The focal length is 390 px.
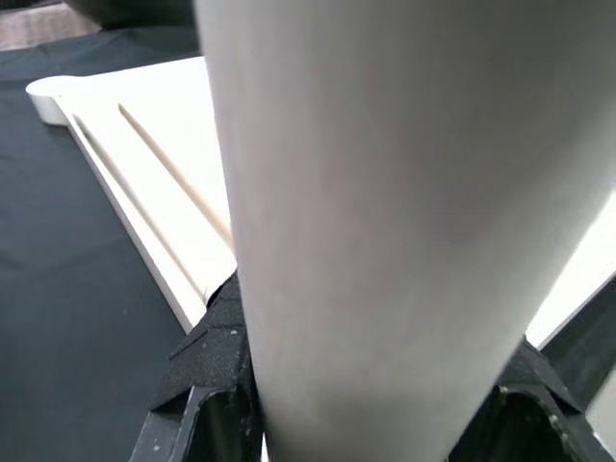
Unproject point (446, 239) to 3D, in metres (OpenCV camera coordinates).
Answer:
(0.019, 0.001, 0.055)

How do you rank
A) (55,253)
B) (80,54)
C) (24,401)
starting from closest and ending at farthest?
1. (24,401)
2. (55,253)
3. (80,54)

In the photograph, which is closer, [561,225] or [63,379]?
[561,225]

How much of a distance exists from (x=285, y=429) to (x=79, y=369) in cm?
16.0

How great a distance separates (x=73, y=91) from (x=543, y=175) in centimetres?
35.6

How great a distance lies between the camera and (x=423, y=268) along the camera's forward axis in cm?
5.5

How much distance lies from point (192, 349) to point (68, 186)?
26.5cm

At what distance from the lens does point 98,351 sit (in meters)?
0.19

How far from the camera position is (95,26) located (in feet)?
1.74

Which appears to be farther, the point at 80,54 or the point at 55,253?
the point at 80,54

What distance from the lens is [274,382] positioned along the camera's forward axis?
2.43 inches

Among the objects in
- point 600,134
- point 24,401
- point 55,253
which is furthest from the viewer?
point 55,253

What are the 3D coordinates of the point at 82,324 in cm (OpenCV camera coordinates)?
(-11.6, 4.9, 20.0)

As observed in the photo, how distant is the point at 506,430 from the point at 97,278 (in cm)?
21.9

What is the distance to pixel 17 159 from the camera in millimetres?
301

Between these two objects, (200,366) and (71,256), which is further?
(71,256)

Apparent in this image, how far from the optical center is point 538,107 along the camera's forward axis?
0.05 metres

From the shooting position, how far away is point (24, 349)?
0.19 meters

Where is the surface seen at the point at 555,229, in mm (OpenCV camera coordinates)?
(35, 0, 56)

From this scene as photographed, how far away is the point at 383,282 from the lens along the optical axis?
57mm

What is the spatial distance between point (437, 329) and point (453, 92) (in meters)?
0.03

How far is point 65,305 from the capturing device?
208 mm

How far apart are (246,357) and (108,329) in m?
0.17
